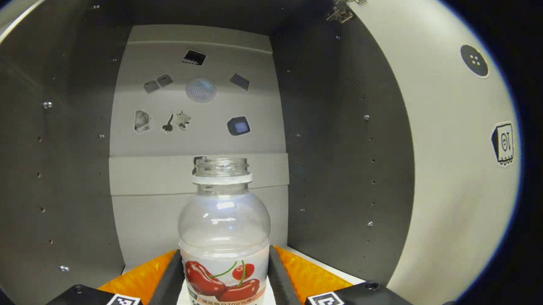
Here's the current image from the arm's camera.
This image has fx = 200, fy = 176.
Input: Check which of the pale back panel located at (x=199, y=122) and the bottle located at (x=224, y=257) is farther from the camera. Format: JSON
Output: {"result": "pale back panel"}
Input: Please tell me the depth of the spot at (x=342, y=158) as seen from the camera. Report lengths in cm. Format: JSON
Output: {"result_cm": 29.8}
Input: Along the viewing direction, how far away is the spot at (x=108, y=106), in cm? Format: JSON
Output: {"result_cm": 25.2}
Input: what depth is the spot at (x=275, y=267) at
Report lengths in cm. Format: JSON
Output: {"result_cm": 11.0}
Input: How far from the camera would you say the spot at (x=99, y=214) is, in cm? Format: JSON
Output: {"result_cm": 19.4}
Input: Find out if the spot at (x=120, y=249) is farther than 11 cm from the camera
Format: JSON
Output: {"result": true}
